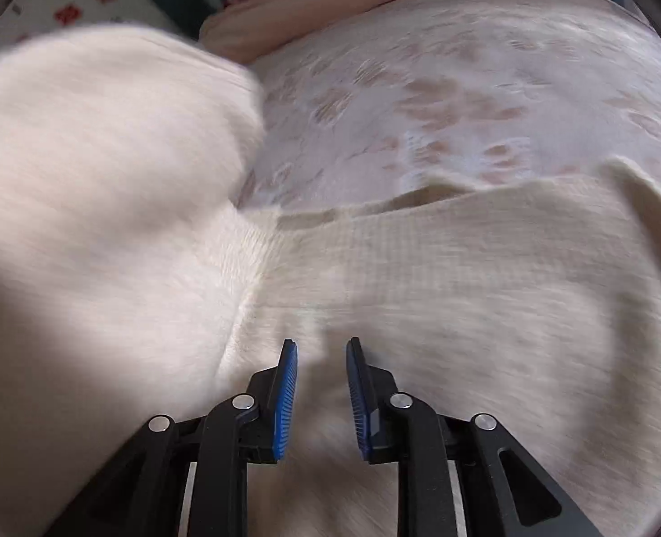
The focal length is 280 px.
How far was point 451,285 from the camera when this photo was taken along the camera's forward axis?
134mm

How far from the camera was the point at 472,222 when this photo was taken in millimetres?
144

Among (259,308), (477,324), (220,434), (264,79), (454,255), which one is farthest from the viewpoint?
(264,79)

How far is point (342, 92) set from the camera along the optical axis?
300 millimetres

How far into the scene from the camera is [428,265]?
14.7 centimetres

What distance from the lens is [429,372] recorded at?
11.7cm

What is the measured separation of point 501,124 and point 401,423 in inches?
8.98

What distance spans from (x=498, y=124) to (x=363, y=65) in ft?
0.768

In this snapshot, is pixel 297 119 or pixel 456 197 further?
pixel 297 119

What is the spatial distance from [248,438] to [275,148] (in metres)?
0.307

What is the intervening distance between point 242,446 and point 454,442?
0.059m

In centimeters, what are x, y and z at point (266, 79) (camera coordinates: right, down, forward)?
(-12.5, -38.8, 47.1)

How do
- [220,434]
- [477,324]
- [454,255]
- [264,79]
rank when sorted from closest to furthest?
[220,434], [477,324], [454,255], [264,79]

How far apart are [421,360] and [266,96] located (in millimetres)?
477

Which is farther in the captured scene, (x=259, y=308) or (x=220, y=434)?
(x=259, y=308)

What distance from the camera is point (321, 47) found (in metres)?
0.440

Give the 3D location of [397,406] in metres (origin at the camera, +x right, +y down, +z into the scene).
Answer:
(0.019, 0.039, 0.072)

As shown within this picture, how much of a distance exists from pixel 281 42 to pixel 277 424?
89.0 centimetres

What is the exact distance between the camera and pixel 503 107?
18.2cm

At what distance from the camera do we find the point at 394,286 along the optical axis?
0.491 ft

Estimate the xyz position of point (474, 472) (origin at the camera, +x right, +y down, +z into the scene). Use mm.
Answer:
(38, 51, 51)

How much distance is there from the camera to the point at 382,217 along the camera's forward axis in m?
0.180

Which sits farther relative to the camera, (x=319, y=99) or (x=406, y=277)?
(x=319, y=99)
